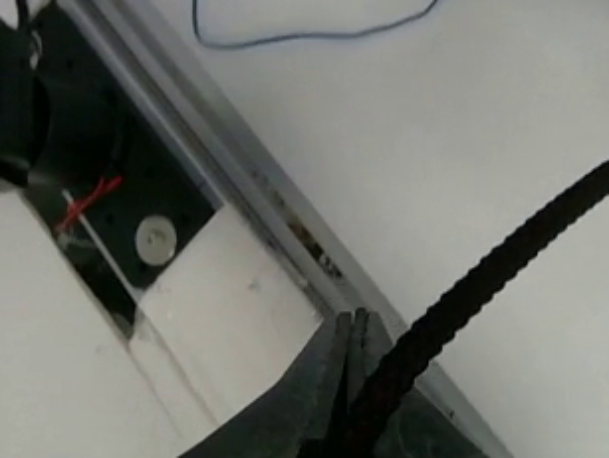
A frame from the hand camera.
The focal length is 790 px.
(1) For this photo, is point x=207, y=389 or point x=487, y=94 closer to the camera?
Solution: point x=487, y=94
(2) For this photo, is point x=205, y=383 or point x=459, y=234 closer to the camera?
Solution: point x=459, y=234
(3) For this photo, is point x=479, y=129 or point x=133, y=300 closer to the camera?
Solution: point x=479, y=129
